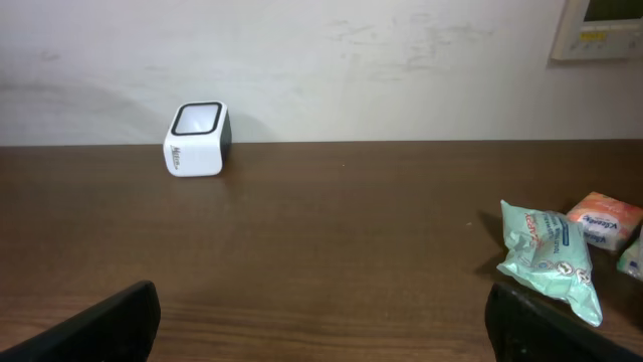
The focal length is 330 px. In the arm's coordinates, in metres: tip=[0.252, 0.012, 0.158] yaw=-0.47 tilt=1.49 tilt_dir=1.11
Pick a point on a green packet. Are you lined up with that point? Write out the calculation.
Green packet: pixel (548, 262)
Spot straight below the gripper: below the image
Gap right in the image ≈ 0.196 m
Gap up in the image ≈ 0.150 m
Image right, in the arm's axes = (cos(yaw), sin(yaw)) = (cos(-0.47), sin(-0.47)) = (0.892, -0.453)
Image up, in the arm's axes = (-sin(yaw), cos(yaw)) = (0.453, 0.892)
Move = gap right × image right + gap up × image up = 0.196 × (0.892, -0.453) + 0.150 × (0.453, 0.892) = (0.243, 0.045) m
Goal = tip + move = (0.252, 0.012) + (0.243, 0.045) = (0.495, 0.057) m
Distance to move = √(0.243² + 0.045²) = 0.247 m
Lined up (within 0.02 m)? 0.247 ≥ 0.02, so no
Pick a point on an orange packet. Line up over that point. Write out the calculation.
Orange packet: pixel (608, 216)
Spot straight below the gripper: below the image
Gap right in the image ≈ 0.305 m
Gap up in the image ≈ 0.222 m
Image right, in the arm's axes = (cos(yaw), sin(yaw)) = (cos(-0.47), sin(-0.47)) = (0.892, -0.453)
Image up, in the arm's axes = (-sin(yaw), cos(yaw)) = (0.453, 0.892)
Move = gap right × image right + gap up × image up = 0.305 × (0.892, -0.453) + 0.222 × (0.453, 0.892) = (0.373, 0.060) m
Goal = tip + move = (0.252, 0.012) + (0.373, 0.060) = (0.625, 0.072) m
Distance to move = √(0.373² + 0.060²) = 0.378 m
Lined up before the move (within 0.02 m)? 0.378 ≥ 0.02, so no
